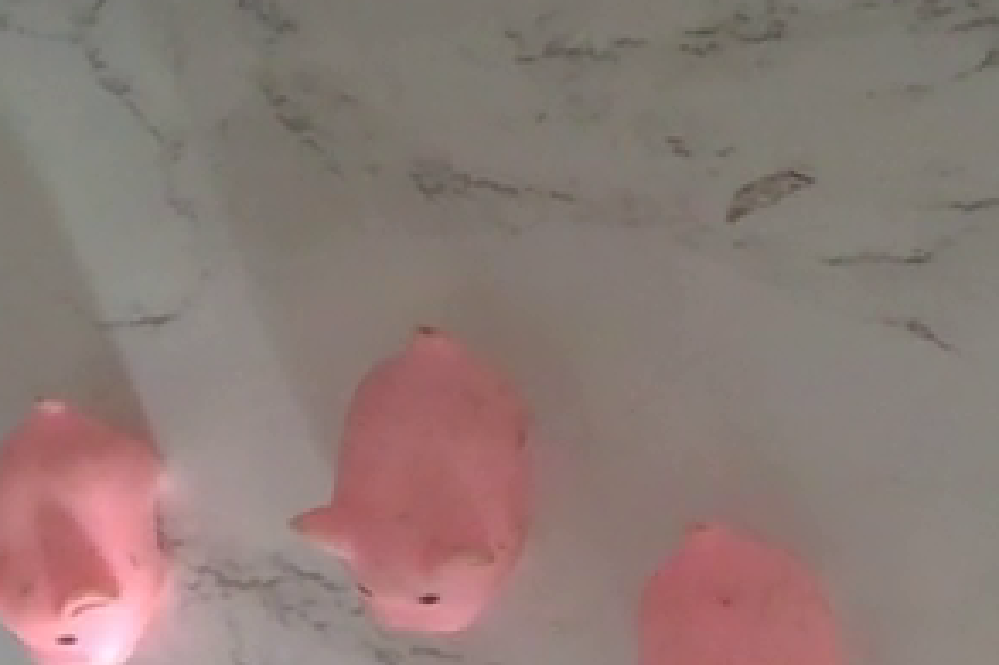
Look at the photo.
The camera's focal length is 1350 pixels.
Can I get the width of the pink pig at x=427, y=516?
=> 3.3 cm
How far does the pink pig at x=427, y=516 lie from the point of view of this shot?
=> 20.9 cm
